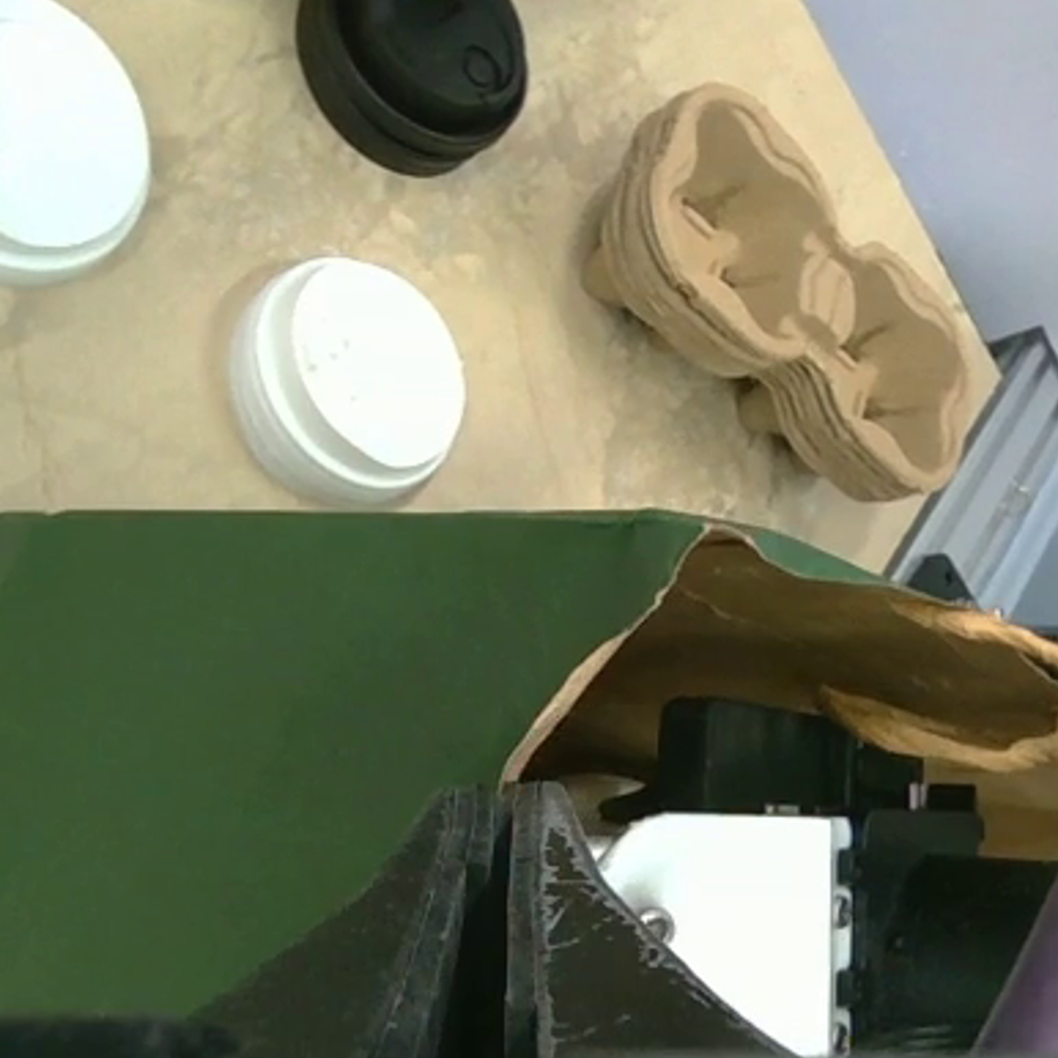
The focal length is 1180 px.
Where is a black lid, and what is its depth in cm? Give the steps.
Position in the image: (409, 45)
Edge pixels: (300, 58), (527, 58)
Size in the image = 527 - 300 = 227 px
True size ~ 8.8 cm
Depth = focal length * true size / size in the image = 1180 * 8.8 / 227 = 45.7 cm
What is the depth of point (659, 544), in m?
0.157
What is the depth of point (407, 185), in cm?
47.1
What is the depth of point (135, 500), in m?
0.393
